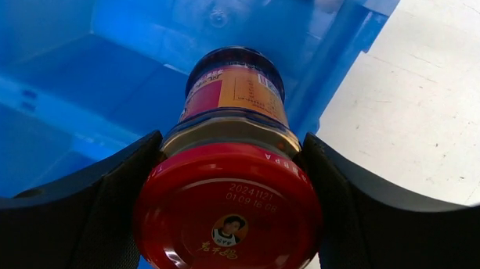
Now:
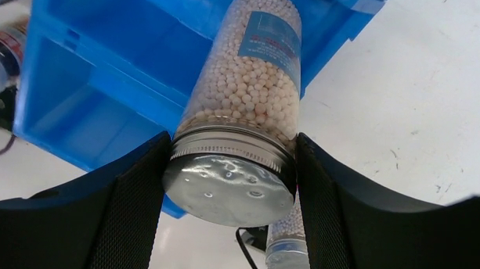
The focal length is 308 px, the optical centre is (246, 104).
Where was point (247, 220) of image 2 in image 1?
moved
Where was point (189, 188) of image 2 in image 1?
moved
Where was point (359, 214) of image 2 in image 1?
on the gripper
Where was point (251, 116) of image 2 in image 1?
moved
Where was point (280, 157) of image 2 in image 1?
moved
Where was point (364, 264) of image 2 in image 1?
on the gripper
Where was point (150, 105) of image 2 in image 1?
hidden
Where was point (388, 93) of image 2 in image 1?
hidden
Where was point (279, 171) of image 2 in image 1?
moved
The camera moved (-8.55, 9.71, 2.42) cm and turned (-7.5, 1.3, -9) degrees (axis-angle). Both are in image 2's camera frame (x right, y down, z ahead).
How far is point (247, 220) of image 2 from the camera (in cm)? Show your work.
In image 1: it moved, so can't triangulate
Estimated depth ≈ 14.0 cm
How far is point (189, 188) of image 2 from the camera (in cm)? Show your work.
In image 1: it moved, so can't triangulate
Estimated depth ≈ 12.8 cm
